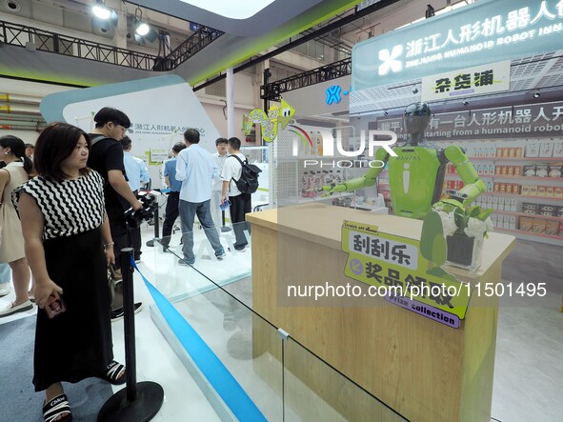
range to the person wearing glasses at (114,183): 280.5cm
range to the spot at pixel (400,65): 155.5cm
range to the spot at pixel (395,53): 158.3cm
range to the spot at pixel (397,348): 181.1cm
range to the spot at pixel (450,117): 130.3cm
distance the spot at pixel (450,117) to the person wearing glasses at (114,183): 234.1cm
